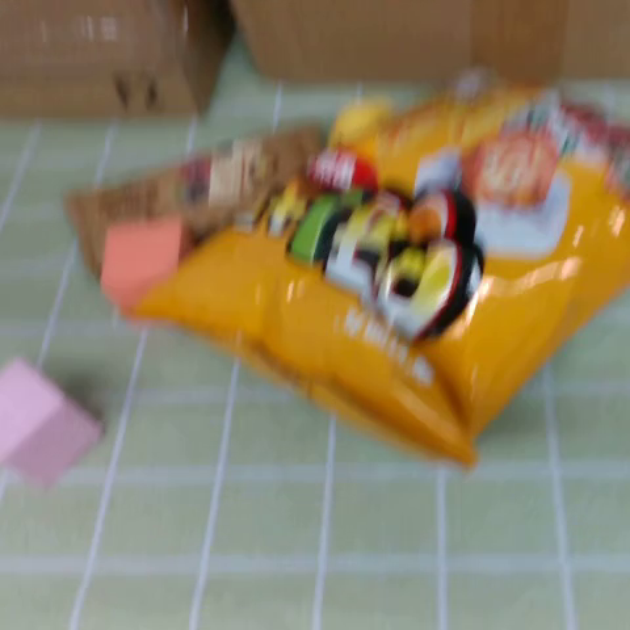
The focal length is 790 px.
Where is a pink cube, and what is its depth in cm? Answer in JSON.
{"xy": [145, 250], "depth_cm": 37.4}
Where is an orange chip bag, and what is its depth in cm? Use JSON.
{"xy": [412, 278], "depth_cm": 31.4}
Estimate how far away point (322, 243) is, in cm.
31.3
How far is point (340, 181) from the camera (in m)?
0.334
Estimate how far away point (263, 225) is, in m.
0.326
